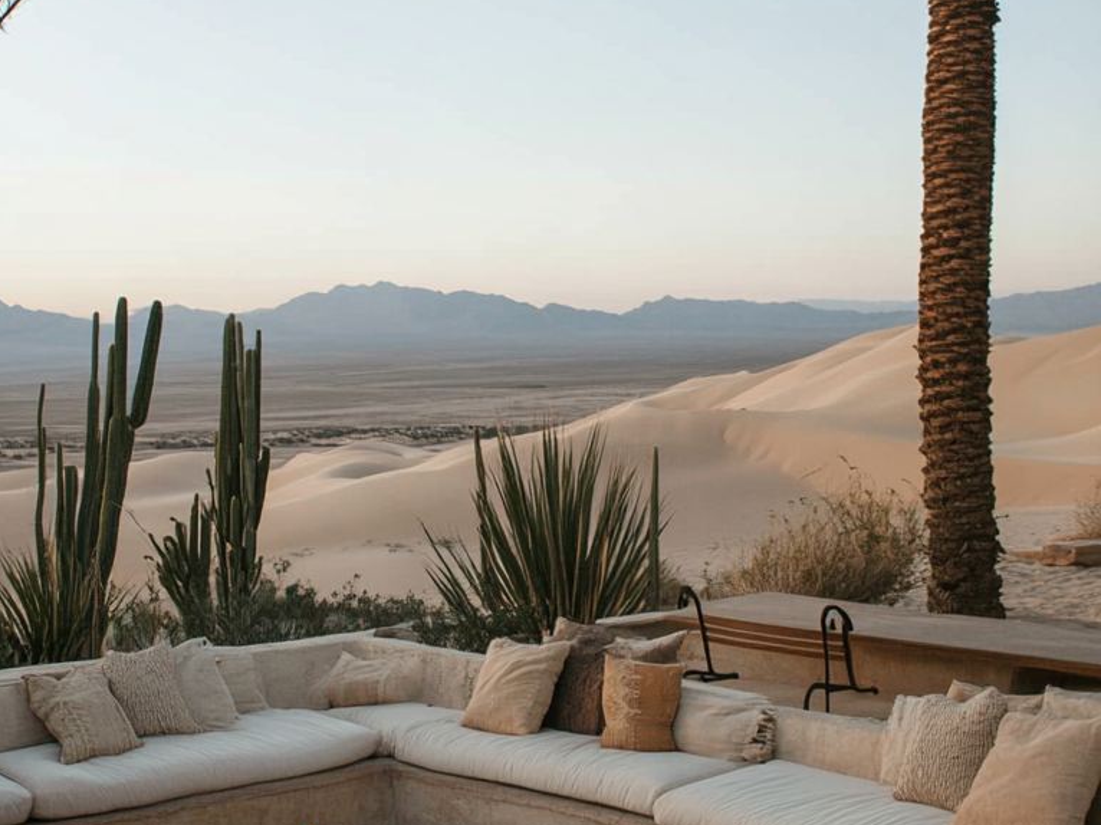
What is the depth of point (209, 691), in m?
5.86
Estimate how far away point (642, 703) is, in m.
5.33
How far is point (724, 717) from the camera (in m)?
5.22
